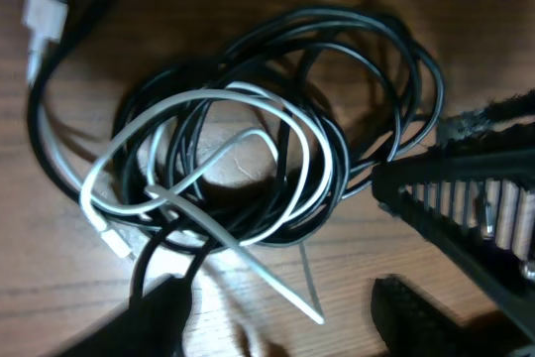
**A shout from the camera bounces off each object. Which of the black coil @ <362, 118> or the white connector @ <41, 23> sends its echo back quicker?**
the white connector

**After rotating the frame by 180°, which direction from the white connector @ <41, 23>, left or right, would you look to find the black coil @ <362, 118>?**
left

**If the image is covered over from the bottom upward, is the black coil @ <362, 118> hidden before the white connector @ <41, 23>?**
yes

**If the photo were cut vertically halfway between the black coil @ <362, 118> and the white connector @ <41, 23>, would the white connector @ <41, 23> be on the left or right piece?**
left

